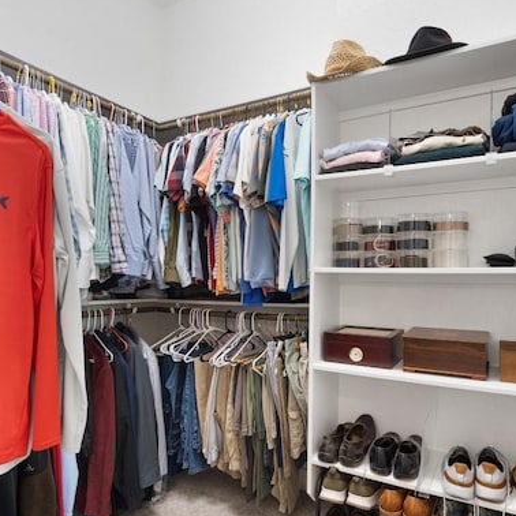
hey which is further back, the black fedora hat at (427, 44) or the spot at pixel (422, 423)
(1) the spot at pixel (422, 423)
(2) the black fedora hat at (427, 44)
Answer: 1
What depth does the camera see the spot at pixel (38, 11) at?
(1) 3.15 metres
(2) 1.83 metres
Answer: 2
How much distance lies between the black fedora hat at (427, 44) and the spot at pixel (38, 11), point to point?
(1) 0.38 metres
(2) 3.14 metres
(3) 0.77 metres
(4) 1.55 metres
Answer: 4
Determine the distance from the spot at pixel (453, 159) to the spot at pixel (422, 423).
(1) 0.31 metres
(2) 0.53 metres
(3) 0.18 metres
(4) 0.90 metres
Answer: 4
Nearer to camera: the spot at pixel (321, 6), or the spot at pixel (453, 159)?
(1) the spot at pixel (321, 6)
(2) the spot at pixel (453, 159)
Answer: 2
